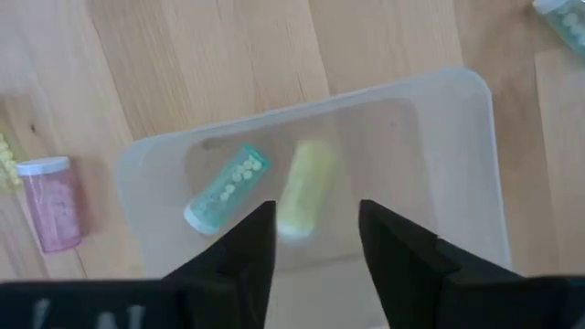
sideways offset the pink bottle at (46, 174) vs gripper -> 17.4 cm to the left, more or less.
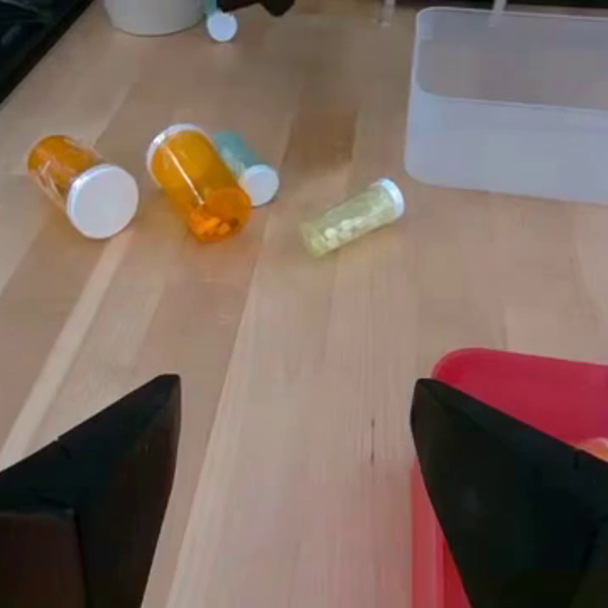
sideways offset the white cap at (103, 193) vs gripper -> 9.8 cm to the left, more or less.
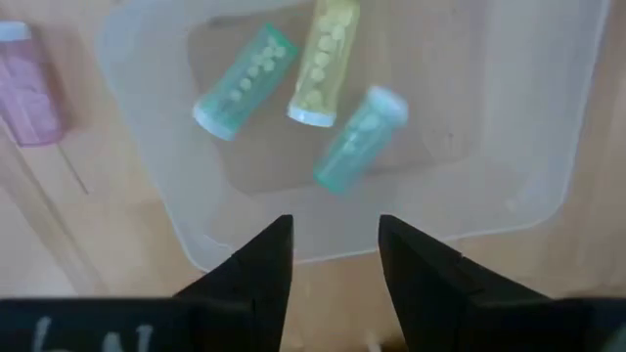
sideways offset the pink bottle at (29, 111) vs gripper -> 16.9 cm to the left, more or less.
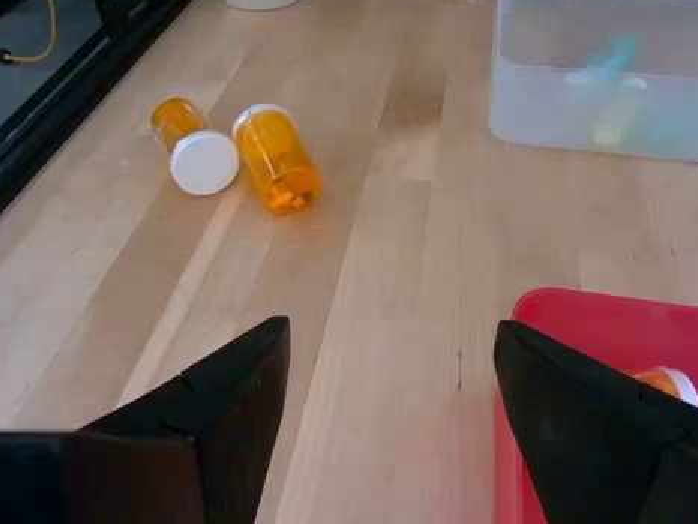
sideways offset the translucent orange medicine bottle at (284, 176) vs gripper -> 5.4 cm to the left, more or less.
